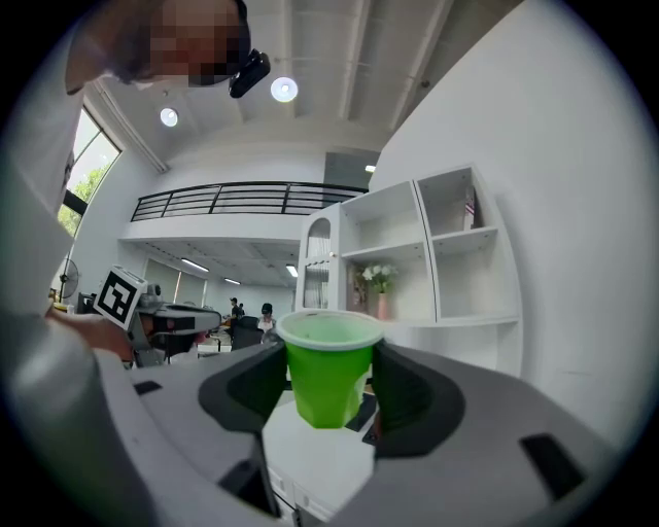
1. Could you estimate how far the point at (198, 206) is from the camera? Answer in m. Round it. Answer in JSON.
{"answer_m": 2.8}
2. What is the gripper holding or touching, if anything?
A green cup
3. Estimate the camera's range to the white shelf at (457, 239). Answer in m. Round it. Answer in JSON.
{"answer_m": 0.5}
4. Let me know the depth of the point at (203, 267). Answer in m. Round it. Answer in JSON.
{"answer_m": 4.4}
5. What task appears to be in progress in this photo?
A cup is being picked up or moved with a gripper.
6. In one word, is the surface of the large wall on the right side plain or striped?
Plain
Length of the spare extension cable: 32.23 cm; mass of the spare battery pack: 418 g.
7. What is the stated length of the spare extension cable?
32.23 cm
